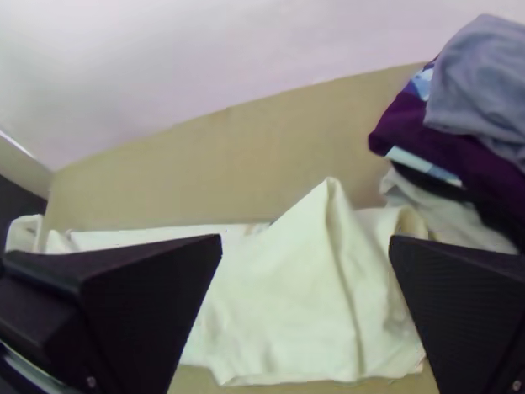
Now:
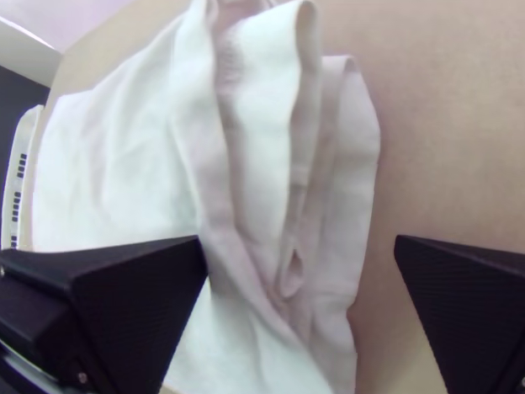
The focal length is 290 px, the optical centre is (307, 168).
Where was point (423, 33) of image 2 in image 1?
[283, 188]
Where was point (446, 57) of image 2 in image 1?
[293, 201]
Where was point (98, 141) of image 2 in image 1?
hidden
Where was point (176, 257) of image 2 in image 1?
on the gripper
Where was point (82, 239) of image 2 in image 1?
hidden
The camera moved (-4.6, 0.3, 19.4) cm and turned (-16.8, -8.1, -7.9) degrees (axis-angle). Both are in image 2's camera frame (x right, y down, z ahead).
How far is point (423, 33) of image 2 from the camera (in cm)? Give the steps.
In image 1: (283, 188)
Lens distortion: too large to triangulate
Depth ≈ 15.1 cm
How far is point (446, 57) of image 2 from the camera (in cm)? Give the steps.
In image 1: (293, 201)
Lens distortion: too large to triangulate
Depth ≈ 14.3 cm
